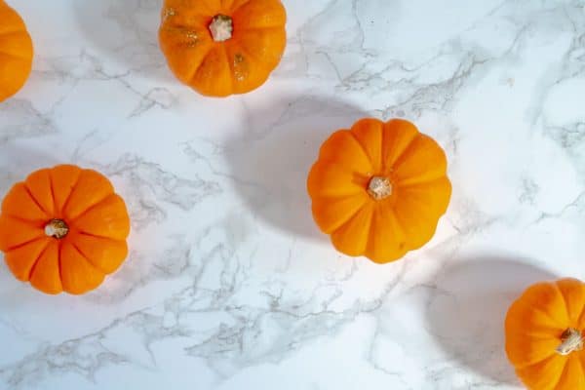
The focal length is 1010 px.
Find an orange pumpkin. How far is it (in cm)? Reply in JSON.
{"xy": [379, 188], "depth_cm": 53.7}
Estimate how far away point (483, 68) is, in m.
0.60
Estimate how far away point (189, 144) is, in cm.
59.4
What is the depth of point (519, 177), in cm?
59.6
